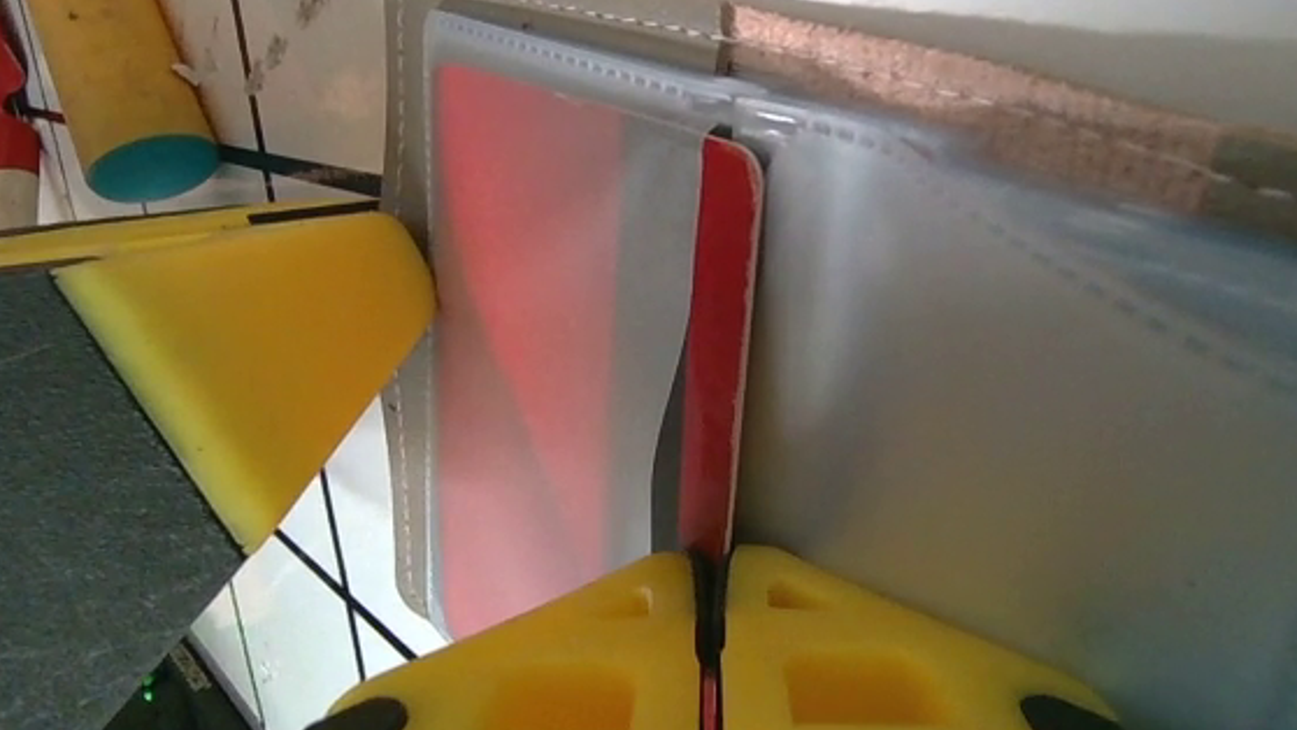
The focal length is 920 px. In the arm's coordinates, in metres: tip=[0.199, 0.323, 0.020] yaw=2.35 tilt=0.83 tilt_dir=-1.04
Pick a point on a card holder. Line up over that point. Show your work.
Card holder: pixel (1040, 396)
Going straight down, the gripper lands at: (743, 581)
Error right in the picture ≈ 0.030 m
Error up in the picture ≈ 0.030 m
Picture right, in the arm's axes = (cos(yaw), sin(yaw)) = (cos(2.35), sin(2.35)) = (-0.703, 0.711)
Picture up, in the arm's axes = (-sin(yaw), cos(yaw)) = (-0.711, -0.703)
Move = error right × picture right + error up × picture up = 0.030 × (-0.703, 0.711) + 0.030 × (-0.711, -0.703) = (-0.042, 0.000) m
Goal = tip + move = (0.199, 0.323) + (-0.042, 0.000) = (0.157, 0.323) m
Distance to move = √((-0.042)² + 0.000²) = 0.042 m
Lined up already (within 0.02 m)? 0.042 ≥ 0.02, so no
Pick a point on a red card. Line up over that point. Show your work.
Red card: pixel (726, 326)
Going straight down, the gripper lands at: (743, 581)
Error right in the picture ≈ 0.000 m
Error up in the picture ≈ 0.028 m
Picture right, in the arm's axes = (cos(yaw), sin(yaw)) = (cos(2.35), sin(2.35)) = (-0.703, 0.711)
Picture up, in the arm's axes = (-sin(yaw), cos(yaw)) = (-0.711, -0.703)
Move = error right × picture right + error up × picture up = 0.000 × (-0.703, 0.711) + 0.028 × (-0.711, -0.703) = (-0.020, -0.020) m
Goal = tip + move = (0.199, 0.323) + (-0.020, -0.020) = (0.179, 0.303) m
Distance to move = √((-0.020)² + (-0.020)²) = 0.028 m
Lined up already (within 0.02 m)? 0.028 ≥ 0.02, so no
